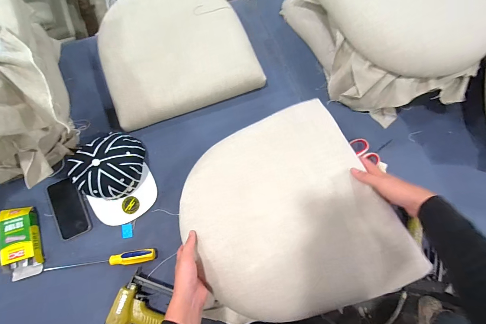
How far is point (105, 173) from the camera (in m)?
0.57
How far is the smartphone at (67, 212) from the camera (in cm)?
65.7
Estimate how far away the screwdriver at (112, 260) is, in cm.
62.6
